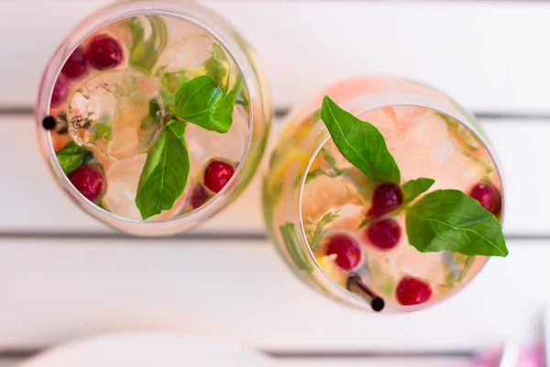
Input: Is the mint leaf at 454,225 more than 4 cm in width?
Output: Nope
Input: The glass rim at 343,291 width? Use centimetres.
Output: 8.3 cm
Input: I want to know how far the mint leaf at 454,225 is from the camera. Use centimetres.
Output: 31.8 cm
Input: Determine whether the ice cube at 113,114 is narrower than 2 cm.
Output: Nope
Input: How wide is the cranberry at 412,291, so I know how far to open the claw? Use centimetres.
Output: 1.5 cm
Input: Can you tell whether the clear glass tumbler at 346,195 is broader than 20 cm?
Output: Nope
